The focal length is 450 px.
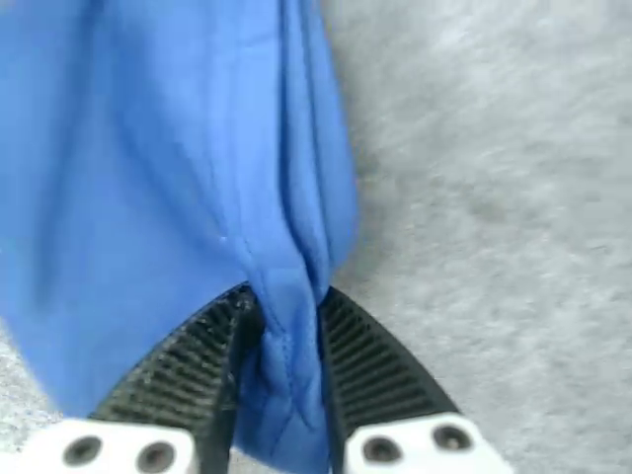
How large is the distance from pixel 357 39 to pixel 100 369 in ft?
0.508

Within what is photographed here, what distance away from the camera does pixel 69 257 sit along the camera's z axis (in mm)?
164

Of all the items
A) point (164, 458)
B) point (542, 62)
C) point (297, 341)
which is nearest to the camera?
point (164, 458)

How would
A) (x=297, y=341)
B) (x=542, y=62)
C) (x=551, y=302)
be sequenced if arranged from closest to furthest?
(x=297, y=341) → (x=542, y=62) → (x=551, y=302)

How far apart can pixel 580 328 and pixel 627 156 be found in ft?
0.230

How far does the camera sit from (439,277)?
0.181 meters

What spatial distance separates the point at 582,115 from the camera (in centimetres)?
15.5

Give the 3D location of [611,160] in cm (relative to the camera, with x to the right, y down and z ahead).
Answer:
(10.7, -2.5, 16.0)

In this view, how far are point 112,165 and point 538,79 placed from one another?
0.149 meters

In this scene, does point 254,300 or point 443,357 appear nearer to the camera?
point 254,300

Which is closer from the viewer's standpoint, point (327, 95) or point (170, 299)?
point (327, 95)

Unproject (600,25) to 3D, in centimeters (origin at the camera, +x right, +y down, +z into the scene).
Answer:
(9.4, -6.7, 14.5)

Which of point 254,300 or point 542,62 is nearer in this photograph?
point 254,300

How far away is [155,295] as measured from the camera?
0.541ft

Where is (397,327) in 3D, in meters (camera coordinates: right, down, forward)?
(0.037, 0.041, 0.191)

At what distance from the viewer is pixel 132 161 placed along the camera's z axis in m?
0.154

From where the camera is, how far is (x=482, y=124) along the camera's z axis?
159mm

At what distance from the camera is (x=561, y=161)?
161 millimetres

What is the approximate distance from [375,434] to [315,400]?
4.6 centimetres

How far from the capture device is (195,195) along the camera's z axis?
148mm

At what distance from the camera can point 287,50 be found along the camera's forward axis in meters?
0.124

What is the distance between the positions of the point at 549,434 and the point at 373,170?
146mm

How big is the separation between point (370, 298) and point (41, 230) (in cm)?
12.6
